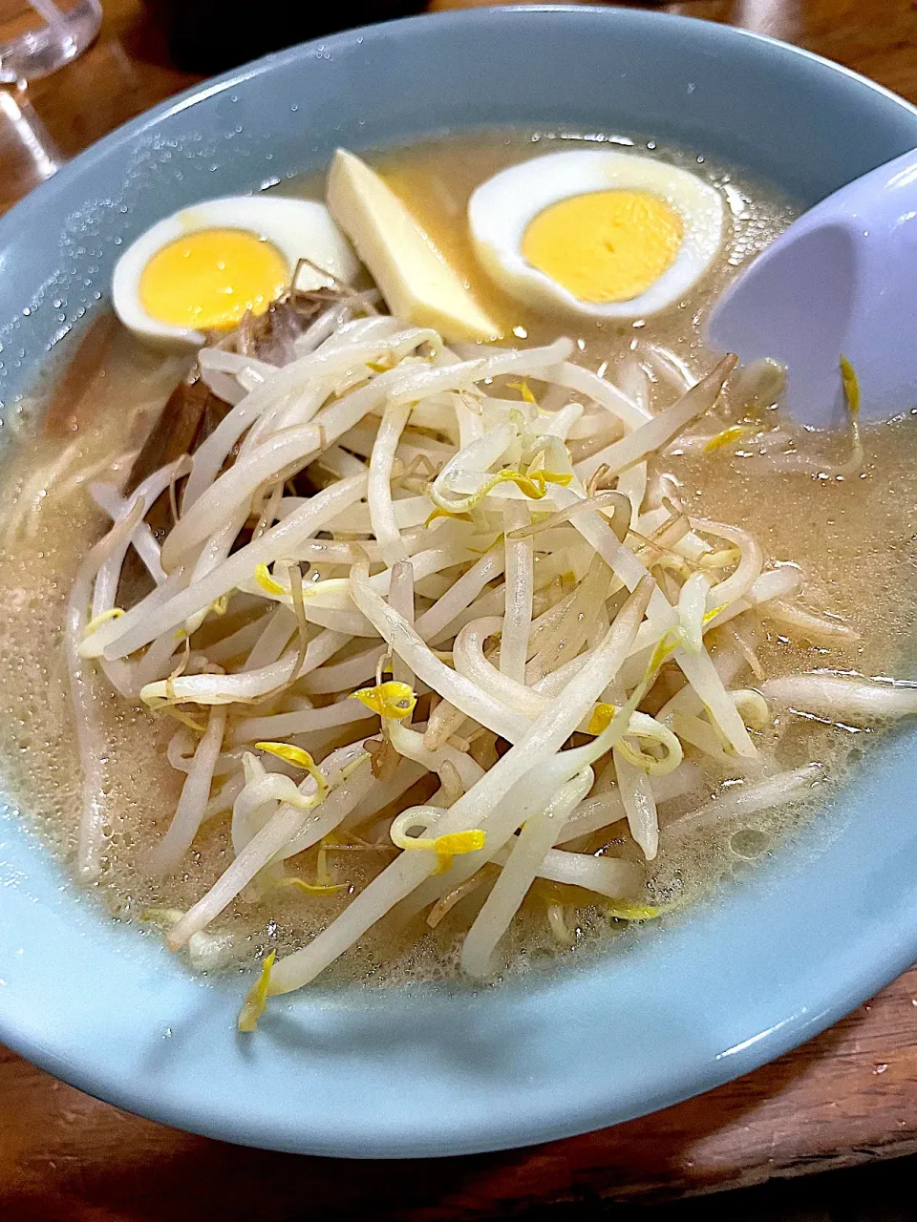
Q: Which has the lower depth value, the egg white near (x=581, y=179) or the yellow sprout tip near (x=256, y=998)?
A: yellow sprout tip
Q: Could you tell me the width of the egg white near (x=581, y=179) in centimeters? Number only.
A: 3.6
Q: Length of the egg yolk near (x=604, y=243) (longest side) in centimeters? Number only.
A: 3.5
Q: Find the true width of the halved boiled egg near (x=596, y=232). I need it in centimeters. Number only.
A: 3.5
